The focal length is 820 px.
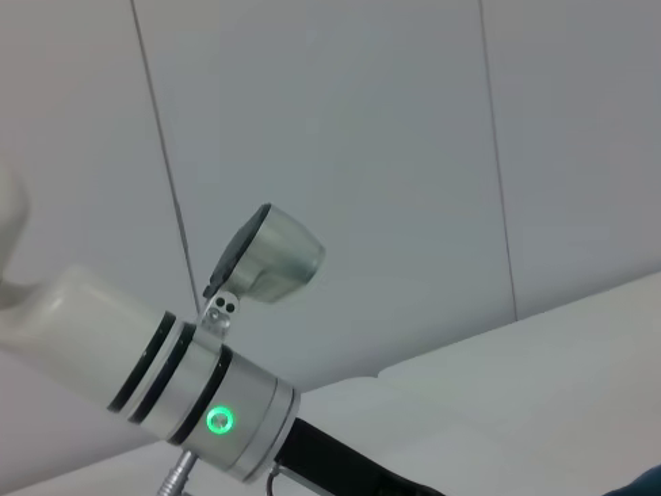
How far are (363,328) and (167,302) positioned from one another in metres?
0.221

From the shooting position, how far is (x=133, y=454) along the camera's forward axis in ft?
2.553

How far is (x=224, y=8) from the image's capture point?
2.540 feet

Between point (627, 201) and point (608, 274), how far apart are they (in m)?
0.092

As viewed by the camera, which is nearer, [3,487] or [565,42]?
[3,487]

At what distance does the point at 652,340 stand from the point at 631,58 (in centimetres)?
34.6

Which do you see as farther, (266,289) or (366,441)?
(366,441)

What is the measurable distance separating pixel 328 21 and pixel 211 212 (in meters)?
0.221

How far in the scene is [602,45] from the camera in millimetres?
960

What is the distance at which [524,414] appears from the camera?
721 millimetres

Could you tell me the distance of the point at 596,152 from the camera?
0.984 metres

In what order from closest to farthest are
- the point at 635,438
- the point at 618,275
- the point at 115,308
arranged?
the point at 115,308, the point at 635,438, the point at 618,275

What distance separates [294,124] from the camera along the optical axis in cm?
82.1

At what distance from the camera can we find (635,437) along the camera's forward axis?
0.648m

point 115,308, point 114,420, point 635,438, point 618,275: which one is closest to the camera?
point 115,308

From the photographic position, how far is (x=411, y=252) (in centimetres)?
90.1

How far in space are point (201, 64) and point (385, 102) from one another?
19.8 cm

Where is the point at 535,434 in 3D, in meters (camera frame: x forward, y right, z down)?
(0.679, 0.169, 0.154)

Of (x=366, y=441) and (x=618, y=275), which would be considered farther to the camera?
(x=618, y=275)

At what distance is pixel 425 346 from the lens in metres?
0.928

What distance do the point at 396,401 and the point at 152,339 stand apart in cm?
41.2

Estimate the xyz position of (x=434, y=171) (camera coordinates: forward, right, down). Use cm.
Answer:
(89.6, 11.2, -8.3)

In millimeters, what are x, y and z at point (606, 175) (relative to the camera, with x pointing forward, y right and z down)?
(996, 329, -86)
